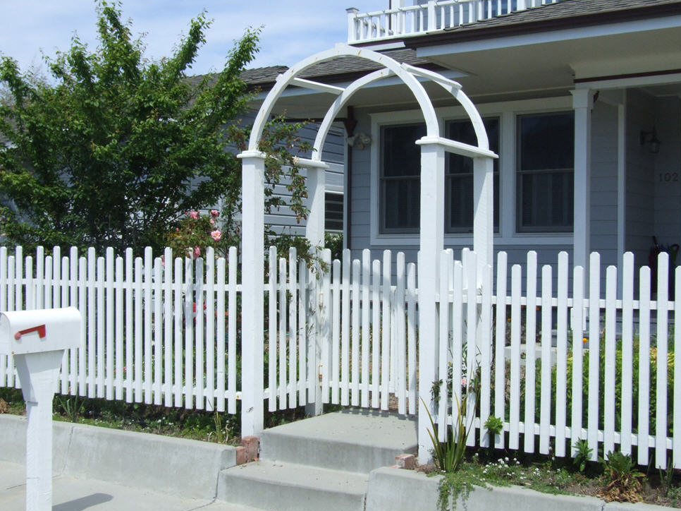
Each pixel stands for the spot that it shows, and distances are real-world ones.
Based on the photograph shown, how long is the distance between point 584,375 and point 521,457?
675 millimetres

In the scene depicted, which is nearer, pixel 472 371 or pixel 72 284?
pixel 472 371

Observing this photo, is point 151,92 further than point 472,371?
Yes

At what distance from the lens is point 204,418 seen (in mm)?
6284

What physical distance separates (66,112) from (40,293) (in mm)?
2309

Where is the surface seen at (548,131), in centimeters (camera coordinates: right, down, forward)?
(265, -158, 994)

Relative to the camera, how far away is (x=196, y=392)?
20.0 feet

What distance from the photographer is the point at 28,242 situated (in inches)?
331

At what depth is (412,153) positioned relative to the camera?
430 inches

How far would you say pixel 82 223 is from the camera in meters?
8.33

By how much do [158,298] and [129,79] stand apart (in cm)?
313

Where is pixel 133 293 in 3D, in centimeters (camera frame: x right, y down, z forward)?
(-192, 36, 721)

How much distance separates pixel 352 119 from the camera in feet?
36.3

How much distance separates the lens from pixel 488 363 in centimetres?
501

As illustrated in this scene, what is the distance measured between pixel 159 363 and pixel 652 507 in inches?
150

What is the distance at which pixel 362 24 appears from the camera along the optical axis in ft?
42.9

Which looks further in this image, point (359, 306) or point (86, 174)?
point (86, 174)

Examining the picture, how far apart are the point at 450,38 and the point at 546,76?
1.69 metres

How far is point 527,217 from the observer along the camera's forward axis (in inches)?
395

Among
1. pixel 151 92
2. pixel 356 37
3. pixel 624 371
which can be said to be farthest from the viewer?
pixel 356 37

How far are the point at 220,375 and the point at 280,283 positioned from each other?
85 cm

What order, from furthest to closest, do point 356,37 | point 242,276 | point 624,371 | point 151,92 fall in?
point 356,37, point 151,92, point 242,276, point 624,371

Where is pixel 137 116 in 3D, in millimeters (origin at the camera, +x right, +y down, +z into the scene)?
(-2117, -1442, 8096)
